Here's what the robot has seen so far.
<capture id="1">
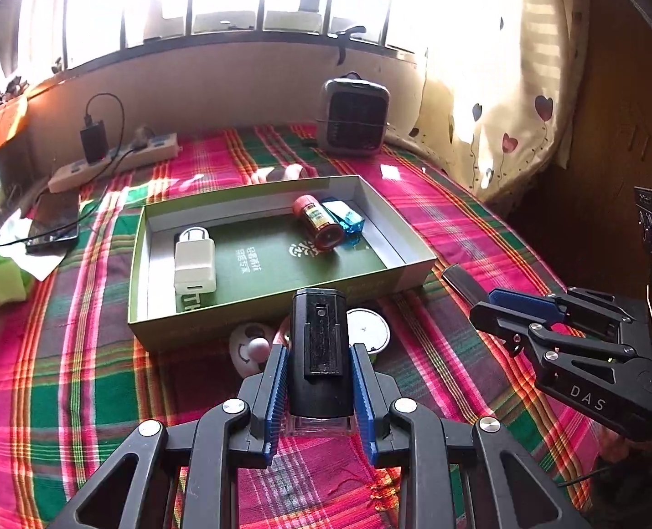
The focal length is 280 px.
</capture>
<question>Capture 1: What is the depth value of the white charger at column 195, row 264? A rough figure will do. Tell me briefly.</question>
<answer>About 20 cm.</answer>
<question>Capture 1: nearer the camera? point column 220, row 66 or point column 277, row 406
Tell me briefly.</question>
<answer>Closer: point column 277, row 406</answer>
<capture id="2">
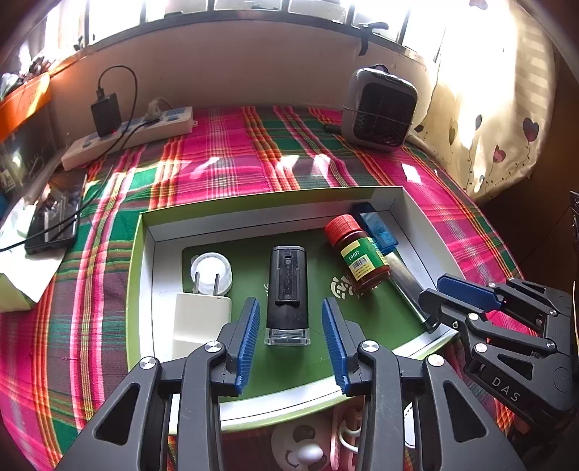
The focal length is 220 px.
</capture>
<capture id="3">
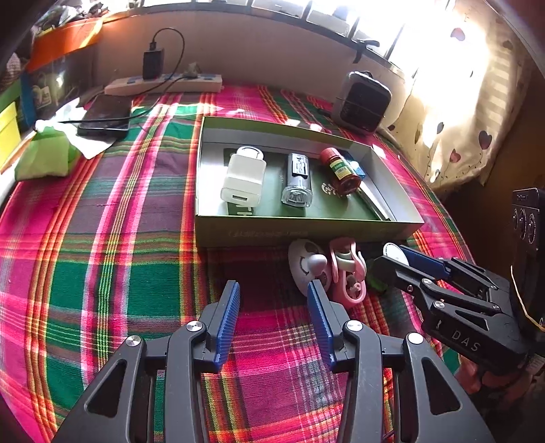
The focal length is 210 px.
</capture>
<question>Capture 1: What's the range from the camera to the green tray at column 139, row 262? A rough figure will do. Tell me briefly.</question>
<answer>About 19 cm from the camera.</answer>
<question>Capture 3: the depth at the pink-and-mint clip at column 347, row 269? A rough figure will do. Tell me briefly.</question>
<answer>Somewhere near 14 cm.</answer>
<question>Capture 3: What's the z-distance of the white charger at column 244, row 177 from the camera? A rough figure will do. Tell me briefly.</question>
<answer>Around 17 cm.</answer>
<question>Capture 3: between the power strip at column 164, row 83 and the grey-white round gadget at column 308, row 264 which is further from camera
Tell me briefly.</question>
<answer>I think the power strip.</answer>
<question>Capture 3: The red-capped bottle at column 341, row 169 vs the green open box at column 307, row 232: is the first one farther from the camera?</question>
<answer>Yes.</answer>
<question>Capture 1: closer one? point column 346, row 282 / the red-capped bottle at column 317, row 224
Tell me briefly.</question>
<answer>That would be point column 346, row 282.</answer>
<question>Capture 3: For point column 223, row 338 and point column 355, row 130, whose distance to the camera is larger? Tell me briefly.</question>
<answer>point column 355, row 130</answer>
